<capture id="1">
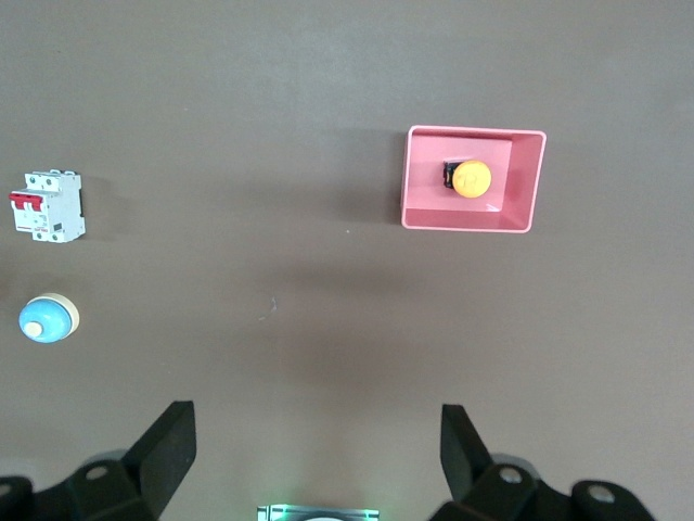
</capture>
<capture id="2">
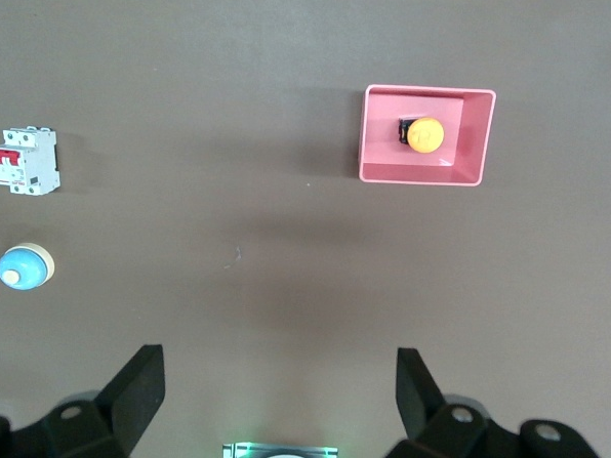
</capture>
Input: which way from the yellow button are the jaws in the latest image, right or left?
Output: left
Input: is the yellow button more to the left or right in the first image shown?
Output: right
